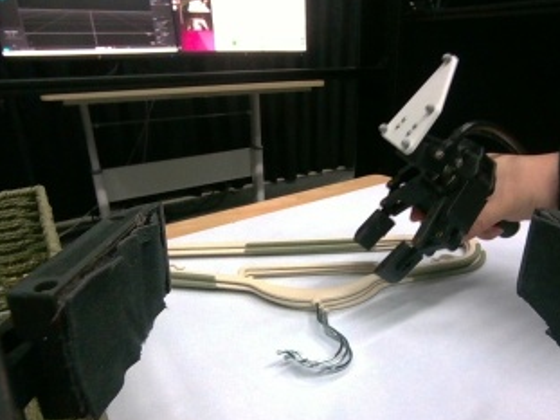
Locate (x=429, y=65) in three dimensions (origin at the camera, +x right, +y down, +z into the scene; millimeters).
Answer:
(575, -554, 1460)

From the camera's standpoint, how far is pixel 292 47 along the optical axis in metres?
1.843

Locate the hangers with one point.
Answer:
(287,285)

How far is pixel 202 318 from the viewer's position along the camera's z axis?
37.0cm

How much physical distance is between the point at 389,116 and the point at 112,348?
1.661 meters

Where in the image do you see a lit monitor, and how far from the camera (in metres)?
(150, 20), 1.599 metres

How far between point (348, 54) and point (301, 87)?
4.546ft

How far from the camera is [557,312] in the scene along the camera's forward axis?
0.081 meters

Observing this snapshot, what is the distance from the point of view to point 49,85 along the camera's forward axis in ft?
3.441

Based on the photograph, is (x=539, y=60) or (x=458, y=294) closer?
(x=458, y=294)

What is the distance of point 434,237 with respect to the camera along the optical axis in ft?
1.006

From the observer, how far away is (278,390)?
28.8cm

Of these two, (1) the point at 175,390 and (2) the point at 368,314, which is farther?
(2) the point at 368,314

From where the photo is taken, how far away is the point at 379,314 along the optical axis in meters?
0.365

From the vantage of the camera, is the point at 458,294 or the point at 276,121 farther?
the point at 276,121

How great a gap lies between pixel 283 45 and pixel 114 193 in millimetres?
1026

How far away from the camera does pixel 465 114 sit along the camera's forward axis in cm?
132.6

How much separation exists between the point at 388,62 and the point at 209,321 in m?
1.468

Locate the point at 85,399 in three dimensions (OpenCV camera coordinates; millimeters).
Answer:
(-33, 32, 69)
